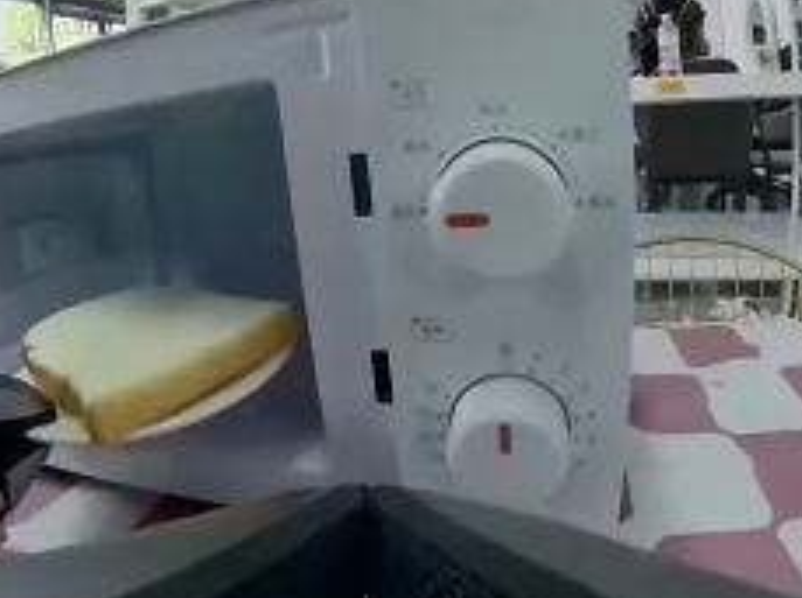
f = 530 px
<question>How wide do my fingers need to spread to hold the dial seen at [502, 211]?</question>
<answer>3.6 centimetres</answer>
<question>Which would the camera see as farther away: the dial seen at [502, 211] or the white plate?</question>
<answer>the white plate</answer>
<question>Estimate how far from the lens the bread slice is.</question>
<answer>20.9 centimetres</answer>
